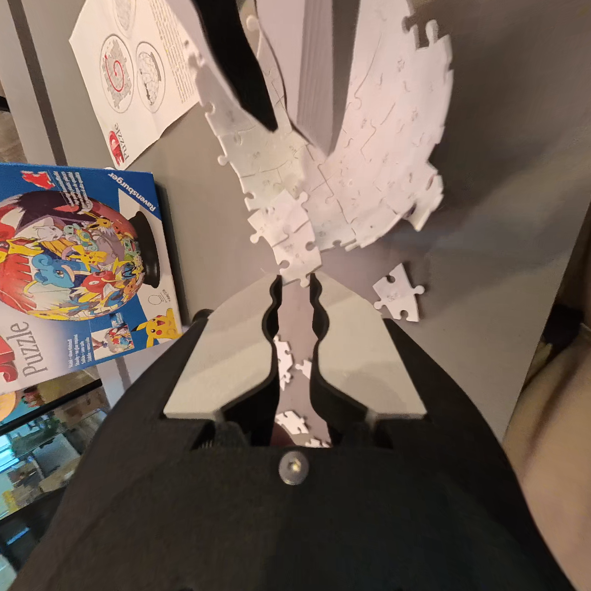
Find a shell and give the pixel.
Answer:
(383, 144)

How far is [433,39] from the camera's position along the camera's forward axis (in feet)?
0.317

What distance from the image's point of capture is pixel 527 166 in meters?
0.120

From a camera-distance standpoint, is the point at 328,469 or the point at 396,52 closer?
the point at 328,469

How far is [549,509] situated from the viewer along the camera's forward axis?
6.29 inches

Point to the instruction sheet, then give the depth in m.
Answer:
[134, 73], 0.246 m

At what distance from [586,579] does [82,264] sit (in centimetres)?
44.9

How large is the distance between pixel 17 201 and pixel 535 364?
0.390 metres

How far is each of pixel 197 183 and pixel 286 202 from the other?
0.145 metres

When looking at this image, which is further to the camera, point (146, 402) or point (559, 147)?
point (559, 147)

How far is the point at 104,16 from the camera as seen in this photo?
0.244 m

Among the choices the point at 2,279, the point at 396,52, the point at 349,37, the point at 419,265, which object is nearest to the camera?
the point at 349,37

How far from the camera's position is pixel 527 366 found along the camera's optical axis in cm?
14.4

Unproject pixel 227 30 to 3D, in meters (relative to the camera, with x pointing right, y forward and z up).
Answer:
(-0.023, 0.085, 0.091)

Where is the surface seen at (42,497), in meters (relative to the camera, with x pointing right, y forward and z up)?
(-0.838, 0.821, -0.670)

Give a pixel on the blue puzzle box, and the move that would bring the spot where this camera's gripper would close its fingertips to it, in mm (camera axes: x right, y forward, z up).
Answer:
[73,255], offset (-207, 88, 27)

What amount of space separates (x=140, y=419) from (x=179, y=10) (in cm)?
12.4

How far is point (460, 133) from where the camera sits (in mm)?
130

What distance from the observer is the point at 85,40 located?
27.0cm

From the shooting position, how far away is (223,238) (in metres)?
0.247
